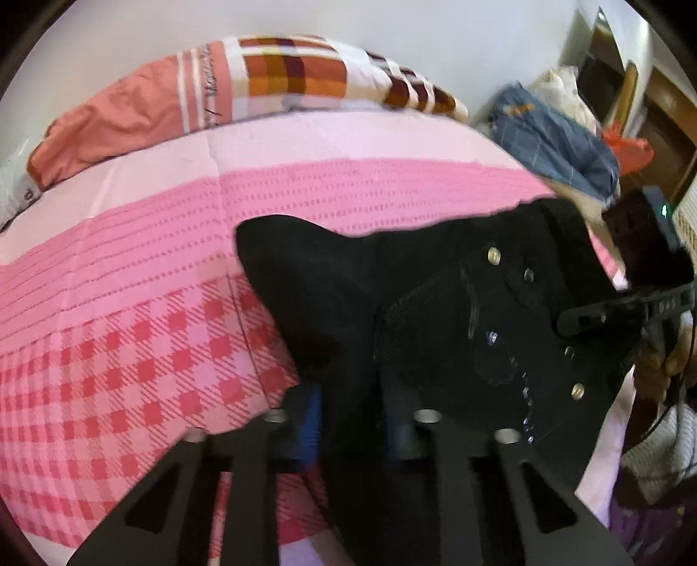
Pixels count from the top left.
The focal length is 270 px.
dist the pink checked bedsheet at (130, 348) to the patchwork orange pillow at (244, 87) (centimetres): 35
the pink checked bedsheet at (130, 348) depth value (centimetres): 12
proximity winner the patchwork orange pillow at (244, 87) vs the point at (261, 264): point at (261, 264)
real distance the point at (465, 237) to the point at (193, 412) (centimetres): 20
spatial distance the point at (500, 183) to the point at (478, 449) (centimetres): 41
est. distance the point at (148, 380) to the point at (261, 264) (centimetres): 10
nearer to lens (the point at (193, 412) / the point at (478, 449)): point at (478, 449)
